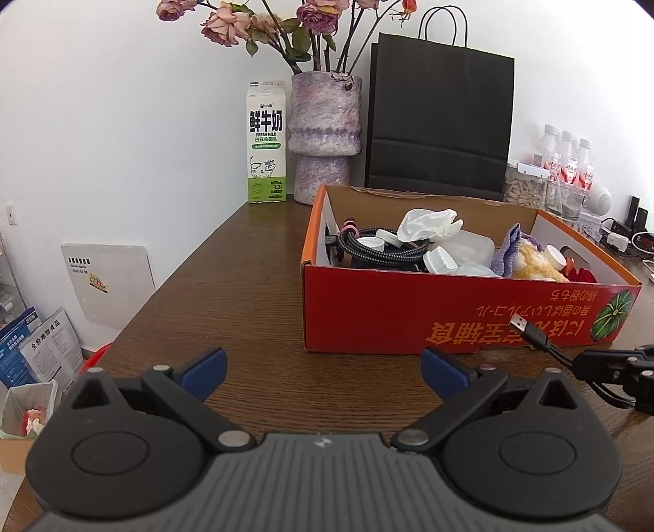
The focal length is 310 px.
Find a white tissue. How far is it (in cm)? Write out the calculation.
Pixel: (421, 224)
Opposite edges: (429, 210), (430, 241)
Span in the image = sqrt((430 - 429)**2 + (241 - 210)**2) = 31 px
Real span ~ 2.9 cm
Depth = focal length * real span / span in the image = 310 * 2.9 / 31 = 29.0 cm
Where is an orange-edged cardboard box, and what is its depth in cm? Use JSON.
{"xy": [355, 311], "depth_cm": 19.2}
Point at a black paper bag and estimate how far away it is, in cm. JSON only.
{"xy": [441, 102], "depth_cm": 43.6}
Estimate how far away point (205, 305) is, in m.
0.265
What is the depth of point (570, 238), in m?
0.297
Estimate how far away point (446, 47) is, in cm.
39.1
